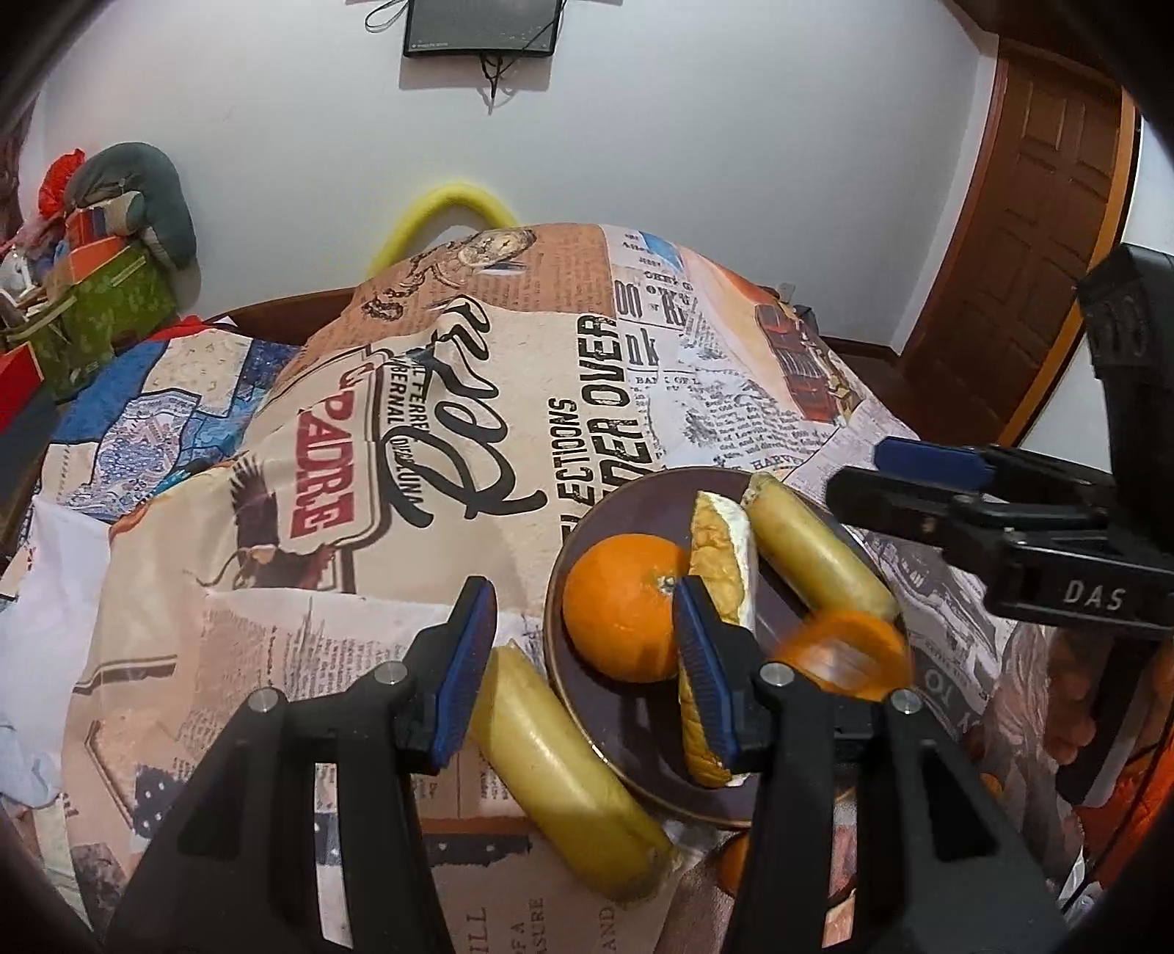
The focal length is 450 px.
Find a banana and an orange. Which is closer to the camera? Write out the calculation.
Banana: at (523, 730), depth: about 13.3 cm
Orange: at (617, 597), depth: about 16.2 cm
Compare the depths: 13.3 < 16.2
Answer: banana
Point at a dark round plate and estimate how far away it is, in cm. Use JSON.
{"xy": [629, 723], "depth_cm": 16.2}
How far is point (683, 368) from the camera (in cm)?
42.7
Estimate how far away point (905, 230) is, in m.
1.453
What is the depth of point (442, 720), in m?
0.070
